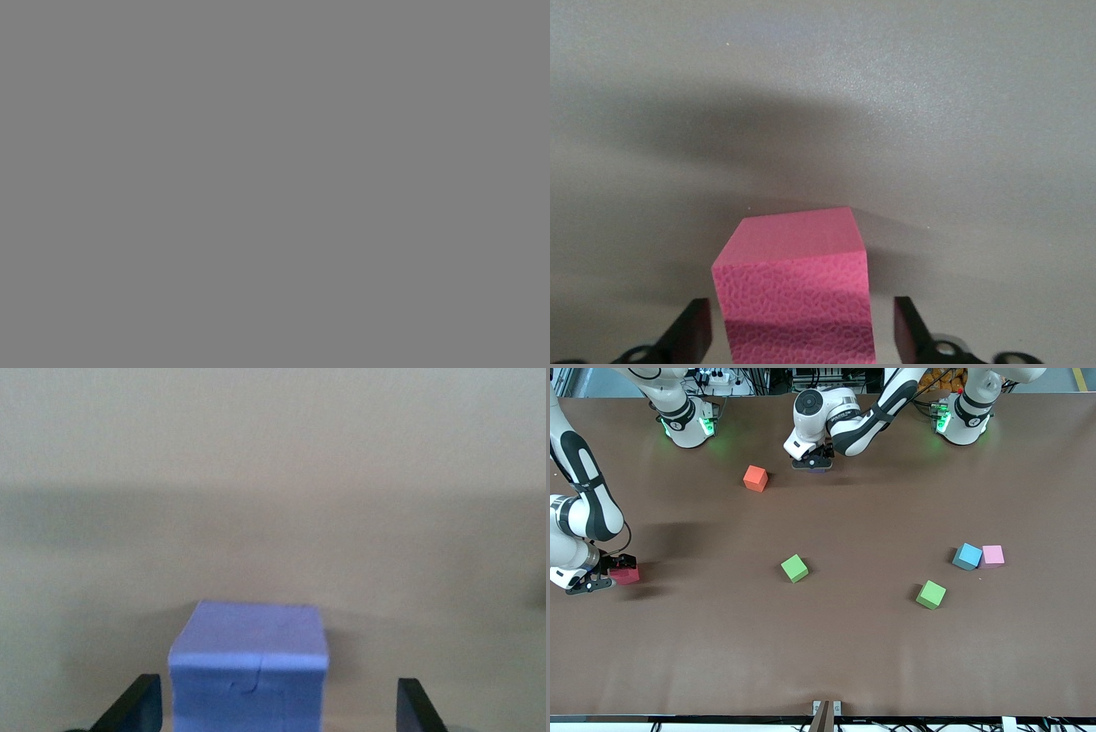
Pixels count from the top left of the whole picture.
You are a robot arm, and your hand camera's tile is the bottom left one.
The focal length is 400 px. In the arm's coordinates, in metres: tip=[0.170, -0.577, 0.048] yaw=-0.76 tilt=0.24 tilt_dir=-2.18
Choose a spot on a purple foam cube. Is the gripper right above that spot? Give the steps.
Purple foam cube: pixel (248, 707)
Where the gripper would land: (279, 697)
Error right in the picture ≈ -0.013 m
Error up in the picture ≈ 0.000 m
Picture right, in the arm's axes = (cos(yaw), sin(yaw)) = (cos(-0.76), sin(-0.76)) = (0.725, -0.689)
Picture up, in the arm's axes = (-sin(yaw), cos(yaw)) = (0.689, 0.725)
Move = error right × picture right + error up × picture up = -0.013 × (0.725, -0.689) + 0.000 × (0.689, 0.725) = (-0.009, 0.009) m
Goal = tip + move = (0.170, -0.577) + (-0.009, 0.009) = (0.161, -0.568) m
Distance to move = √((-0.009)² + 0.009²) = 0.013 m
Lined up (within 0.02 m)? 0.013 < 0.02, so yes
